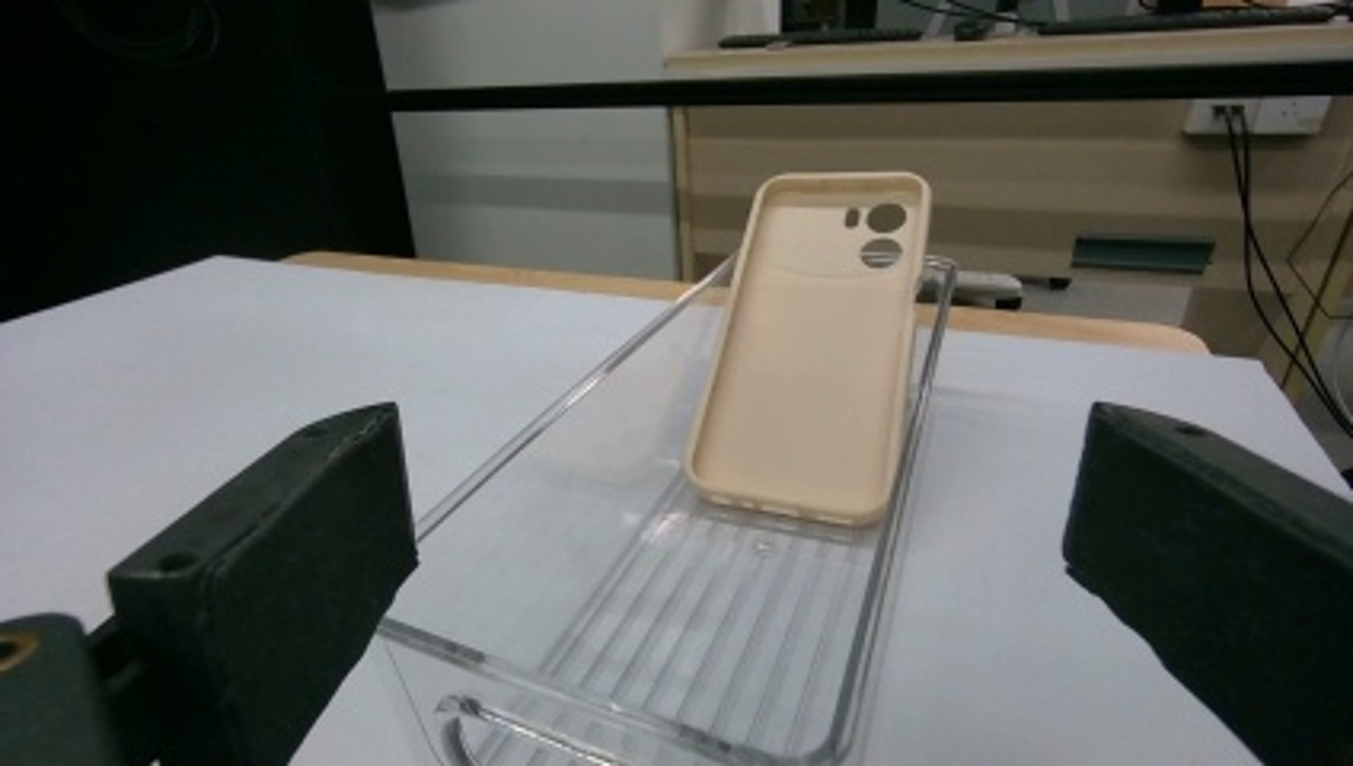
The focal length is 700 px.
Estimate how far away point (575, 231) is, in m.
1.694
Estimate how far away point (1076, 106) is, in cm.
119.2
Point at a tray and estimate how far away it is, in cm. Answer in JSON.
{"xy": [627, 623], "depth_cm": 21.9}
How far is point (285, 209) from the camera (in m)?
1.476
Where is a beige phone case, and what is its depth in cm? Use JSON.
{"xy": [796, 438], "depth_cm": 27.2}
